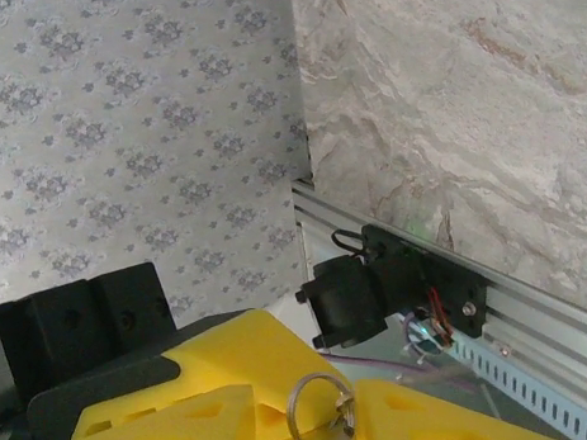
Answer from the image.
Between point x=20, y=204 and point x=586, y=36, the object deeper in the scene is point x=20, y=204.
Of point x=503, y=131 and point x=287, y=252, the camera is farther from point x=287, y=252.
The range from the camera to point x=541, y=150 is 37.9 cm.
